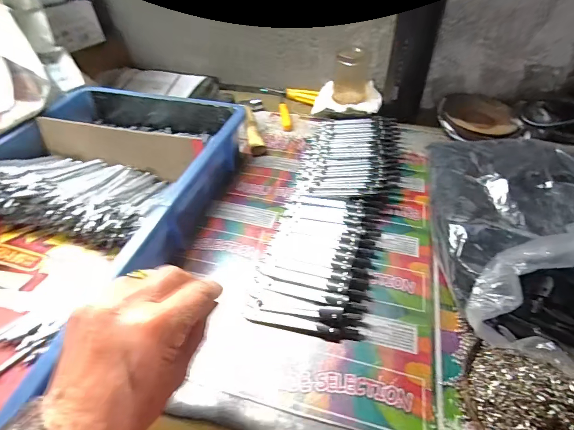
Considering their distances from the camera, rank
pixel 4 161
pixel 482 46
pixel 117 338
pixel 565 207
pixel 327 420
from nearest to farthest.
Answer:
pixel 117 338 → pixel 327 420 → pixel 565 207 → pixel 4 161 → pixel 482 46

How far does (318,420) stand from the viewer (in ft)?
0.859

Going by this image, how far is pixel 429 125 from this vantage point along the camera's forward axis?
55.3 cm

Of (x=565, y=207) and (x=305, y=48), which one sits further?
(x=305, y=48)

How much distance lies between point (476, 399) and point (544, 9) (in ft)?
1.751

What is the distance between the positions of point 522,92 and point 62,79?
742 millimetres

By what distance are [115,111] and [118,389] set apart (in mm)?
480

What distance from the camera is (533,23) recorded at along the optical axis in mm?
472

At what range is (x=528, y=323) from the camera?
29.5cm

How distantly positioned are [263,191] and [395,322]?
242mm

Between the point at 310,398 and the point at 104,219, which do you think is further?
the point at 104,219

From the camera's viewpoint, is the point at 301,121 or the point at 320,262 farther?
the point at 301,121

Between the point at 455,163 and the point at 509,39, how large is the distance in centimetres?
26.4

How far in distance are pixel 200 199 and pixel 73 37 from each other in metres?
0.408

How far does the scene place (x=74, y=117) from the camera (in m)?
0.517

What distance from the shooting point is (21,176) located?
398 millimetres

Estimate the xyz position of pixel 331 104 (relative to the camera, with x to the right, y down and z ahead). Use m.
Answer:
(0.079, -0.193, 0.569)

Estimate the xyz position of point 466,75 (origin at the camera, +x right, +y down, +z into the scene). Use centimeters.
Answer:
(31.0, -23.9, 55.0)

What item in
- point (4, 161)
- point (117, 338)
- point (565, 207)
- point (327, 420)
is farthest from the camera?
point (4, 161)

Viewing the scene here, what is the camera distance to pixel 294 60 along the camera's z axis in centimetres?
60.9

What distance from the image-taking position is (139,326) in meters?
0.170

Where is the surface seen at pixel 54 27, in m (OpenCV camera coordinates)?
(-0.364, -0.295, 0.521)

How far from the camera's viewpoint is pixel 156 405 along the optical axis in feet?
0.605
